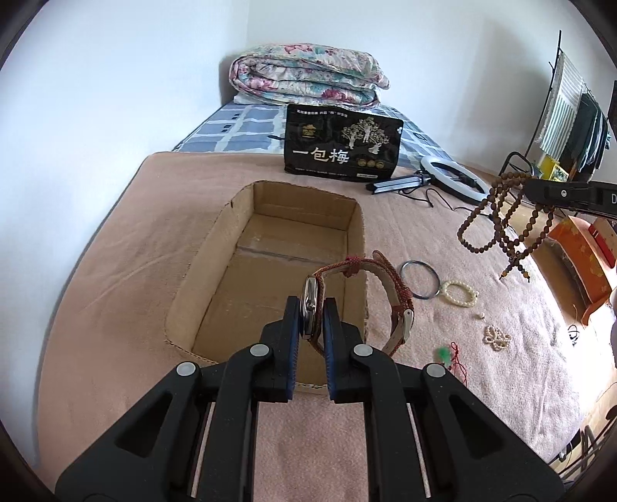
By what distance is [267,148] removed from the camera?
57.9 centimetres

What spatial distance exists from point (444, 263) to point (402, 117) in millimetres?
1152

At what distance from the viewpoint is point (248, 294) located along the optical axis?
272 mm

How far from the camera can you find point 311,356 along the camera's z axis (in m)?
0.227

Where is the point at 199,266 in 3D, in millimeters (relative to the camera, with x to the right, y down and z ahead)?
(-116, 24, 233)

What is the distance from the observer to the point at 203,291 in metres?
0.241

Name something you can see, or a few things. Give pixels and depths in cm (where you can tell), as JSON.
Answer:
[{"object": "open cardboard box", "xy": [216, 247], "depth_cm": 26.9}, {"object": "cream bead bracelet", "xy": [460, 294]}, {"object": "folded quilt", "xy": [309, 81], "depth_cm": 90.4}, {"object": "clothes rack", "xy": [571, 128]}, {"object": "dark bangle", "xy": [419, 274]}, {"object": "red-brown strap", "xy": [397, 286], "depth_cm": 11.2}]

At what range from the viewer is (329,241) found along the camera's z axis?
34.7 cm

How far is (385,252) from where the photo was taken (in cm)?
35.3

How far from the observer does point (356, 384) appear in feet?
0.206

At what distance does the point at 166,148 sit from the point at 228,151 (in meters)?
0.198

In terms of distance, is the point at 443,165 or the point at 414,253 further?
the point at 443,165

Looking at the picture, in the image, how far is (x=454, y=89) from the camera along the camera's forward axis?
4.031ft

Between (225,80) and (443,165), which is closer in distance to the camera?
(443,165)

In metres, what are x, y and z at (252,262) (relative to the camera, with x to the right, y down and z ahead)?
(-0.075, 0.025, 0.304)

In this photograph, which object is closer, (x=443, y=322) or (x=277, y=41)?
(x=443, y=322)

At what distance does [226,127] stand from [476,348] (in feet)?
2.890

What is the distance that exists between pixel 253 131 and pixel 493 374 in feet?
2.701
